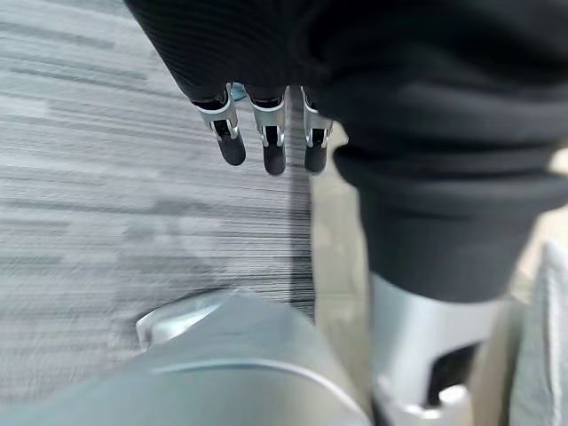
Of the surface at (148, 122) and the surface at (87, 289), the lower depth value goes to the surface at (87, 289).
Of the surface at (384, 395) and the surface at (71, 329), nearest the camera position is the surface at (384, 395).
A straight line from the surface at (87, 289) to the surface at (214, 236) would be 24.8 centimeters long.
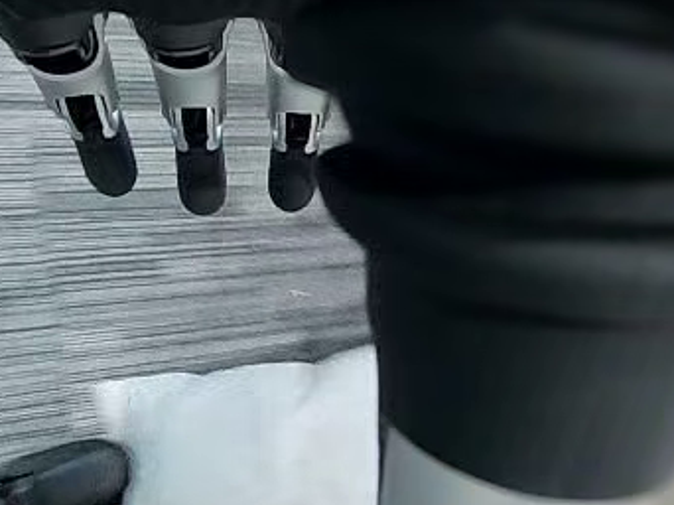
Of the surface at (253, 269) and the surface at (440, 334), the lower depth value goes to the surface at (440, 334).
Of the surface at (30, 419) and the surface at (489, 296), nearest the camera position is the surface at (489, 296).
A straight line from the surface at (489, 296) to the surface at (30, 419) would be 53.8 centimeters long.
